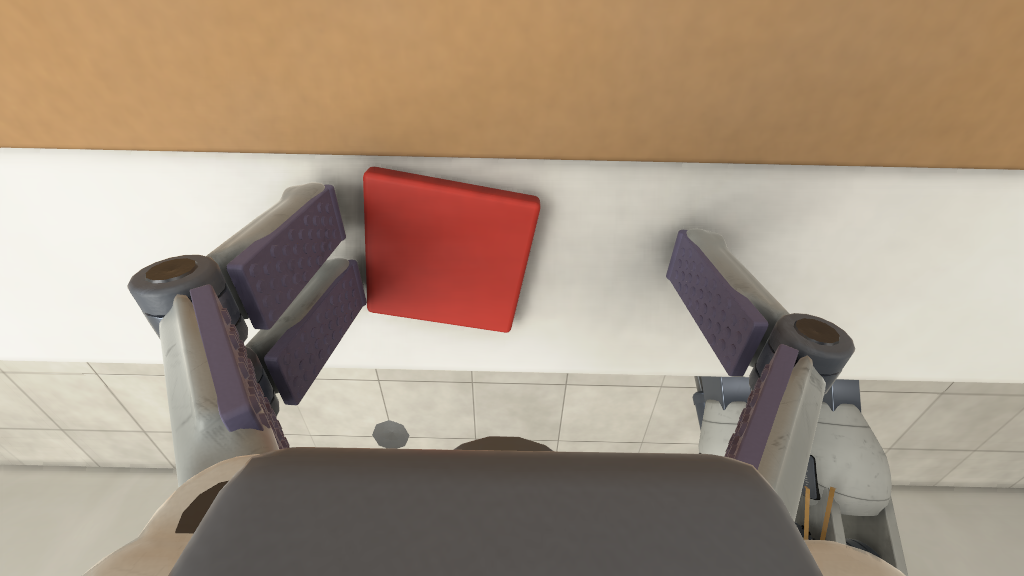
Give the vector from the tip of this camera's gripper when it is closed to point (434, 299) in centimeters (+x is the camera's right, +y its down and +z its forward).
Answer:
(-2.8, 1.4, 1.4)

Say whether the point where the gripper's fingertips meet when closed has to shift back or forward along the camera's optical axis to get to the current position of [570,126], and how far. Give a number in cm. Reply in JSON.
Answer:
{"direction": "back", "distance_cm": 1.8}

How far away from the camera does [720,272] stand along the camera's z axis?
11.0cm

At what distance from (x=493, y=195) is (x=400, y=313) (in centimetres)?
5.9

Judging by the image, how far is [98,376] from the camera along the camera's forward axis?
1.293 metres

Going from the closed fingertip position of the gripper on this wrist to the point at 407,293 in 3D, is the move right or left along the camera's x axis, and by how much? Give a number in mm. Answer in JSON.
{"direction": "left", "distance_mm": 37}

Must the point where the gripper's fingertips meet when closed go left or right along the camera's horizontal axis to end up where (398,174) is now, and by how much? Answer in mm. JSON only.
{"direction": "left", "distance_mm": 34}

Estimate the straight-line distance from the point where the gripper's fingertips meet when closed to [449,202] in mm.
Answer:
26

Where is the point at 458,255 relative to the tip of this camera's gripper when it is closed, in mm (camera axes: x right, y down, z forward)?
(-18, -1, 3)

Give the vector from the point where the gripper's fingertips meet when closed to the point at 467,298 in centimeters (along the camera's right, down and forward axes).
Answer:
(-1.6, 1.4, 1.3)

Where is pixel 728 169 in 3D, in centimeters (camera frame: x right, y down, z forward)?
(6.7, -3.7, 12.5)

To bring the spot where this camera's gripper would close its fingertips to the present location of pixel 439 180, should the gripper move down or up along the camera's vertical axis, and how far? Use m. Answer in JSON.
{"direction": "up", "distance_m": 0.023}

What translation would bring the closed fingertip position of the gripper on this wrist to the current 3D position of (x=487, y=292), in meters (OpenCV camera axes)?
(-0.008, 0.012, 0.012)

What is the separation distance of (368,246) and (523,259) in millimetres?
52

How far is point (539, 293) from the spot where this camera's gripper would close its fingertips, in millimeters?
27

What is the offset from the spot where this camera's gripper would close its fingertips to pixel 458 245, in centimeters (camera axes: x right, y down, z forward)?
(-1.7, -0.4, 0.1)

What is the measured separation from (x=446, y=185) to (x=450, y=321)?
53mm

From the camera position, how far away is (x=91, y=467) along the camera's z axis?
1595 mm

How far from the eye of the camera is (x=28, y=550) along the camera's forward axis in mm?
1354

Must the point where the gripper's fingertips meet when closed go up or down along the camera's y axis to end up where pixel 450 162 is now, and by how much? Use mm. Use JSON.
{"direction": "up", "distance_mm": 29}
